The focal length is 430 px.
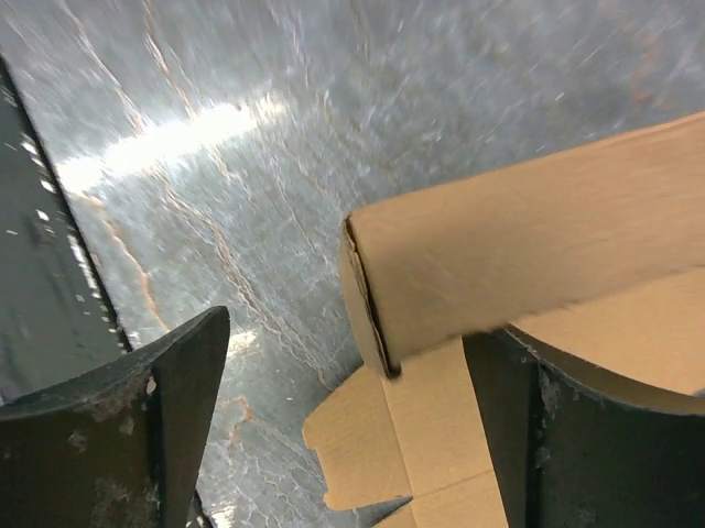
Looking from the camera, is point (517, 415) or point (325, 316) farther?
point (325, 316)

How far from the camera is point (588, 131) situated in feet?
0.759

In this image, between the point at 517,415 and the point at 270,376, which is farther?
the point at 270,376

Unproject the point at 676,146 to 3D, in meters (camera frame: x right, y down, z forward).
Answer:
(0.108, -0.039, 0.141)

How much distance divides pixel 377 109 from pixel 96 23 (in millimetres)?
135

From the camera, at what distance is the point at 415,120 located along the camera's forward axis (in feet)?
0.718

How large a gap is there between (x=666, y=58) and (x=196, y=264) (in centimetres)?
27.3

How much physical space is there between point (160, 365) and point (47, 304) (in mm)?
151

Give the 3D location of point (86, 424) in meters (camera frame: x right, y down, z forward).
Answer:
(-0.043, 0.026, 0.069)

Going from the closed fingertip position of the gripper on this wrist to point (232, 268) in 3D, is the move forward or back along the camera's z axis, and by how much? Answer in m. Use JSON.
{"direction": "forward", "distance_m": 0.067}

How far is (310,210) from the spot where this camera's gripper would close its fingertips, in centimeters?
8.4

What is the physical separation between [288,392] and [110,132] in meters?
0.155

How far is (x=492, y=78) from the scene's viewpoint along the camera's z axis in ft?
0.726

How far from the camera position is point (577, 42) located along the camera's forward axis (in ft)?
0.737

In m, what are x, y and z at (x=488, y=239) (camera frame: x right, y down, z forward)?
(0.042, -0.008, 0.131)

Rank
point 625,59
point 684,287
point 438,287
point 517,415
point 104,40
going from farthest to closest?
point 684,287
point 625,59
point 104,40
point 438,287
point 517,415

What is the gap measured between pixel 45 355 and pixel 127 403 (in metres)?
0.166

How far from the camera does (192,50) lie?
201 mm

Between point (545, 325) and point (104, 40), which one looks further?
point (545, 325)

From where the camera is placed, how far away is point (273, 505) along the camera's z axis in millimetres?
234

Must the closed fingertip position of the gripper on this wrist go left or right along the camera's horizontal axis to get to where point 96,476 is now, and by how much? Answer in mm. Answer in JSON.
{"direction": "left", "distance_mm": 40}

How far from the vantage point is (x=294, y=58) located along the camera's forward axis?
0.208m

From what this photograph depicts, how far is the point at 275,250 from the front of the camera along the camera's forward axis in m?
0.217

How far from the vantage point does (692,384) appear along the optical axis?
0.847 feet

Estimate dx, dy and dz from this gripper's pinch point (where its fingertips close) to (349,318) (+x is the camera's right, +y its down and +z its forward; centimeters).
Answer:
(0.2, 0.9, 6.9)

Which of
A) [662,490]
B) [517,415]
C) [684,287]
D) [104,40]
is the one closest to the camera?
[662,490]

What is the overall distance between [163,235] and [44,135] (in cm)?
6.9
